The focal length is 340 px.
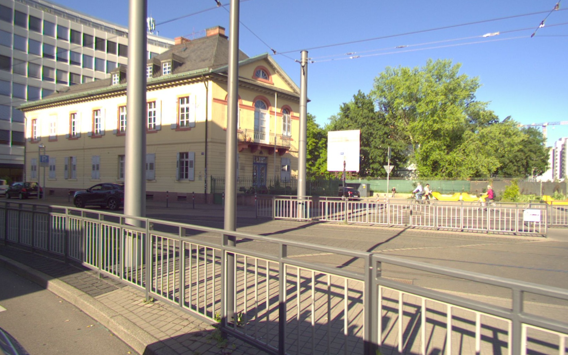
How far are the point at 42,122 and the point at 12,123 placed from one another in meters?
16.5

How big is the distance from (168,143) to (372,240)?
20179 mm

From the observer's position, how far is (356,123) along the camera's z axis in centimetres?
5592

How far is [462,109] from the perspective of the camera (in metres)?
57.4

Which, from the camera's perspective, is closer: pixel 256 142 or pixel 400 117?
pixel 256 142

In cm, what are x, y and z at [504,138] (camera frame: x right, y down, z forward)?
(3311, -567, 5108)

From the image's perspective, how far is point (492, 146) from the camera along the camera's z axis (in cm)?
5024

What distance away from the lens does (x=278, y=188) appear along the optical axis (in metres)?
24.0

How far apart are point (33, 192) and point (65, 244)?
86.9 feet

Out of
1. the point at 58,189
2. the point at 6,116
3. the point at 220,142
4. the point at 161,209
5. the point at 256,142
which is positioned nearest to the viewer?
the point at 161,209

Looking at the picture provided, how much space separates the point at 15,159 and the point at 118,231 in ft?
156

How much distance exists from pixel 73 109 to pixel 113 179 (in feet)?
29.4

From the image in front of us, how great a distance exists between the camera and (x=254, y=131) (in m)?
26.4

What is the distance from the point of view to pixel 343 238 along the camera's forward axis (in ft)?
30.8

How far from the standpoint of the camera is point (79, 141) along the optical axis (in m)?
30.9

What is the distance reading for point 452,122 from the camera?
160ft

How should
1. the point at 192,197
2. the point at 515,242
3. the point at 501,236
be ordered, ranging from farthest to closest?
the point at 192,197 → the point at 501,236 → the point at 515,242

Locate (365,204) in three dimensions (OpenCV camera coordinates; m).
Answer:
(2.77, 0.91, 11.47)

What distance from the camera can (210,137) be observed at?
23.5 m

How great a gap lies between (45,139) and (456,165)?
55.4 metres

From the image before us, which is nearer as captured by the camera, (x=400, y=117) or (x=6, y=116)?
(x=6, y=116)

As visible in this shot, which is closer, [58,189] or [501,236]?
[501,236]

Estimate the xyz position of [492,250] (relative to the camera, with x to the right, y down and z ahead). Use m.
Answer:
(4.82, 1.65, 7.82)
